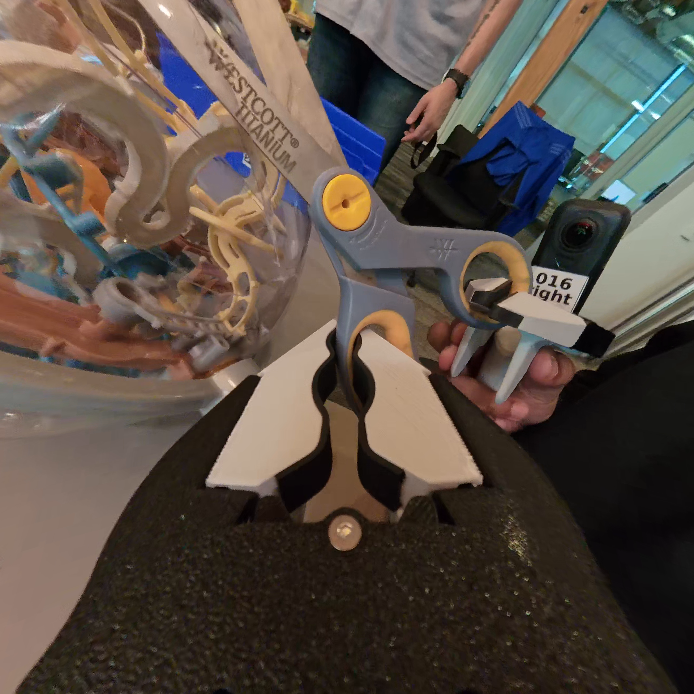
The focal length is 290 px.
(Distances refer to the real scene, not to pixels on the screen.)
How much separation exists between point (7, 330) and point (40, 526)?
0.359 ft

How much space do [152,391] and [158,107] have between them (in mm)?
94

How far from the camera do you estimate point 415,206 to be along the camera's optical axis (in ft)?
7.002

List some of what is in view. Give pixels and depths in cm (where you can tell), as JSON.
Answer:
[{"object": "grey table", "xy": [75, 507], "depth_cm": 14.1}, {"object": "blue bin", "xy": [349, 131], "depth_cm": 53.4}, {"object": "clear plastic maze ball", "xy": [112, 188]}, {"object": "grey shirt", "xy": [394, 56], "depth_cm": 78.3}]

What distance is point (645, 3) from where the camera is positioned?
12.322ft

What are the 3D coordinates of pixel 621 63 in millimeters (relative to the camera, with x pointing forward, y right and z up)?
(4406, 4160, 4285)

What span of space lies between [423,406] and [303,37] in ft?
17.105

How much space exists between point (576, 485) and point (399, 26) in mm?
1073

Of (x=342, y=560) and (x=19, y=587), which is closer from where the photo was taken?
(x=342, y=560)

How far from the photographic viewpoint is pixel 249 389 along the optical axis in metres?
0.089

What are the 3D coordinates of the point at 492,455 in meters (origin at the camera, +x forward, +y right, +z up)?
(0.070, 0.035, -0.026)

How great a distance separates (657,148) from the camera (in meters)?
4.696

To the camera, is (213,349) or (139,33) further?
(213,349)

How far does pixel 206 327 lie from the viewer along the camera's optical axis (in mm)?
122

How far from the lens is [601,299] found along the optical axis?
8.275 feet

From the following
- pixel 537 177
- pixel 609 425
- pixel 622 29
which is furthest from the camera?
pixel 622 29

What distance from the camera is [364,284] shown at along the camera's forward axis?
0.367 ft

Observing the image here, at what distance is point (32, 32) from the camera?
0.072 metres
